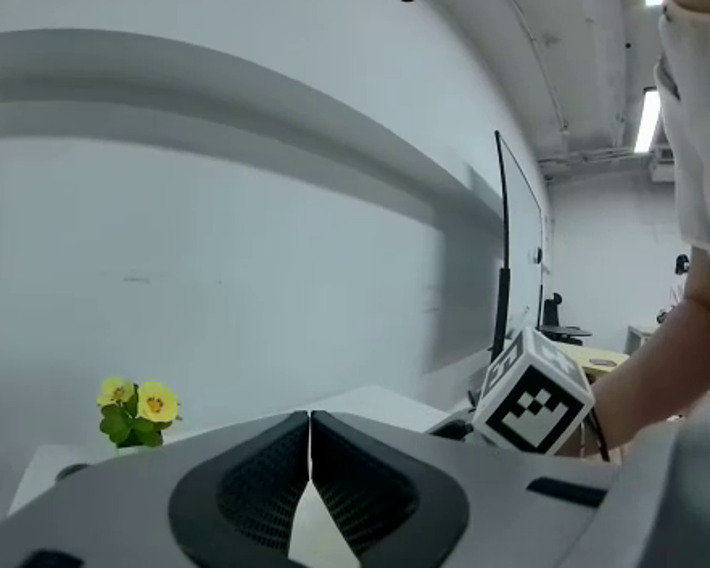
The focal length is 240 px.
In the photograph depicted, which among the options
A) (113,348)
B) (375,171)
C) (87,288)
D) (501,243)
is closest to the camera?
(87,288)

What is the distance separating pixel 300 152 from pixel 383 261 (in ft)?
1.536

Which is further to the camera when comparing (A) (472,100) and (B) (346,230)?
(A) (472,100)

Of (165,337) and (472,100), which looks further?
(472,100)

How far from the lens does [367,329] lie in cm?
84.1

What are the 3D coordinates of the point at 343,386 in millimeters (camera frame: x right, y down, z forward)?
(-30, 344, 773)

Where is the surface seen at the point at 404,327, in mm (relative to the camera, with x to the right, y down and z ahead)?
(207, 177, 1000)

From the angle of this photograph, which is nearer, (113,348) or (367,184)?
(113,348)

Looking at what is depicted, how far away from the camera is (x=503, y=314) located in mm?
922

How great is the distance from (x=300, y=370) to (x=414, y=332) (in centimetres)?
57.8

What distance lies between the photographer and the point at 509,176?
100.9 cm

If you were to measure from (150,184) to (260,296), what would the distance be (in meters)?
0.362

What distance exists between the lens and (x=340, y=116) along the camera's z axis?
0.585 m

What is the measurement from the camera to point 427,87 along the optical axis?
850mm

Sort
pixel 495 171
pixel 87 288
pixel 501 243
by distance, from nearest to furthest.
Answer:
pixel 87 288
pixel 495 171
pixel 501 243

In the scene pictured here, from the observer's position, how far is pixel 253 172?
1.765 ft

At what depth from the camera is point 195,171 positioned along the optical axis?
43.8cm

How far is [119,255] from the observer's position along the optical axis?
33.7 centimetres

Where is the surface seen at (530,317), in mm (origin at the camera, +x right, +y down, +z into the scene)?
(1010, 187, 1284)

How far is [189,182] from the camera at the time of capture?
16.95 inches

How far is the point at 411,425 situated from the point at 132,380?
609mm

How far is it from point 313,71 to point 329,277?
0.549 metres

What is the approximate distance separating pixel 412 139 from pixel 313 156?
1.118ft
